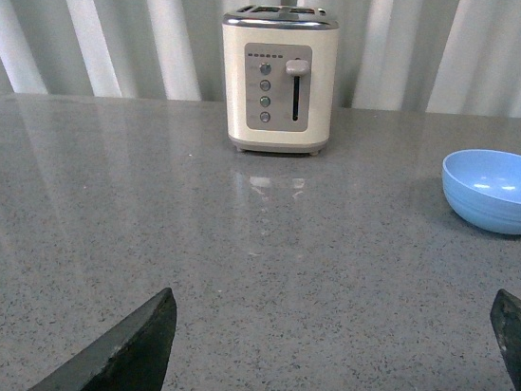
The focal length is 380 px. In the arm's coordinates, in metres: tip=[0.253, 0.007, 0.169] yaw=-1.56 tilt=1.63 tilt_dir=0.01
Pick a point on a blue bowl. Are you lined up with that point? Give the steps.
Blue bowl: pixel (486, 198)
Going straight down, the gripper lands: below the image
Error right in the image ≈ 0.175 m
Error up in the image ≈ 0.245 m
Image right, in the arm's axes = (cos(yaw), sin(yaw)) = (cos(-1.56), sin(-1.56)) = (0.011, -1.000)
Image up, in the arm's axes = (-sin(yaw), cos(yaw)) = (1.000, 0.011)
Move = error right × image right + error up × image up = 0.175 × (0.011, -1.000) + 0.245 × (1.000, 0.011) = (0.247, -0.172) m
Goal = tip + move = (0.253, 0.007) + (0.247, -0.172) = (0.500, -0.165) m
Distance to move = √(0.247² + (-0.172)²) = 0.301 m
Lined up (within 0.02 m)? 0.301 ≥ 0.02, so no
